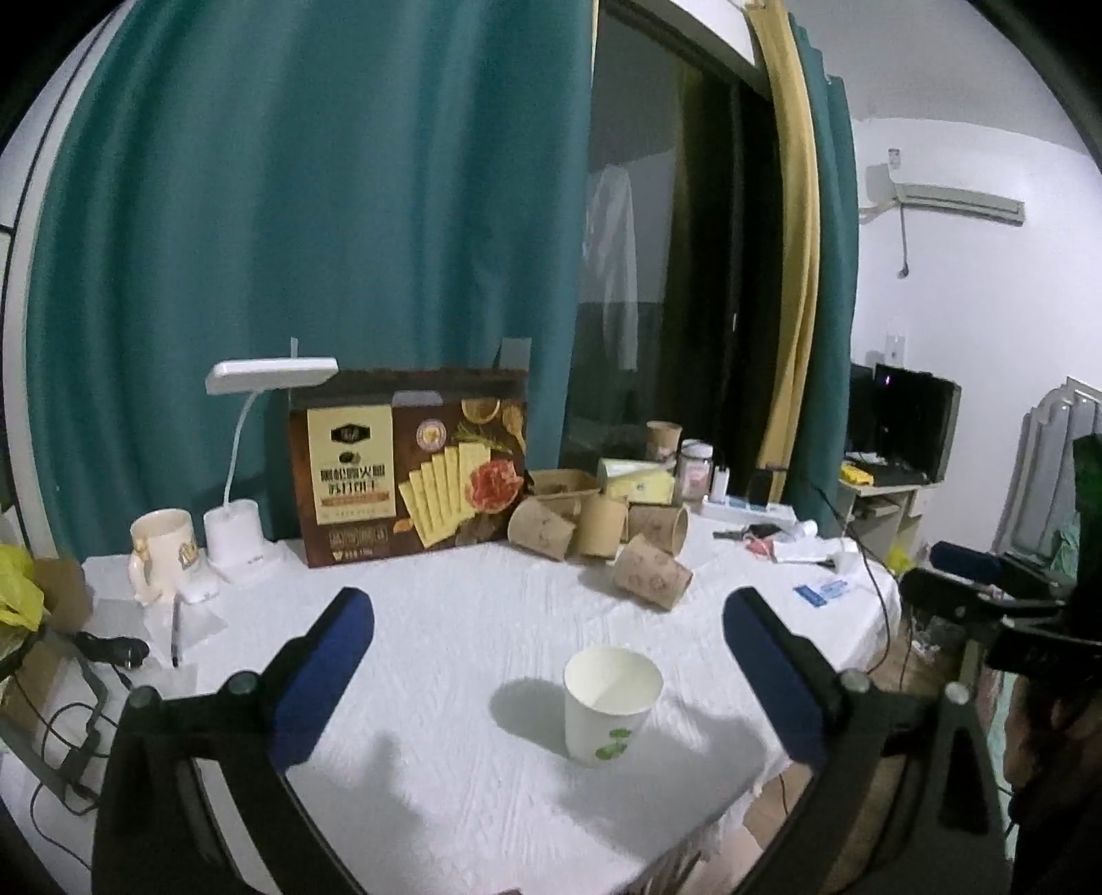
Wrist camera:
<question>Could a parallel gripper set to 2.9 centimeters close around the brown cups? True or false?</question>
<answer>False</answer>
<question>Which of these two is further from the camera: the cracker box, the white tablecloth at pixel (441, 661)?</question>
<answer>That's the cracker box.</answer>
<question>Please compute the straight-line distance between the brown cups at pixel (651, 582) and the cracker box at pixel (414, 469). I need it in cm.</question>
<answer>Close to 32.9 centimeters.</answer>
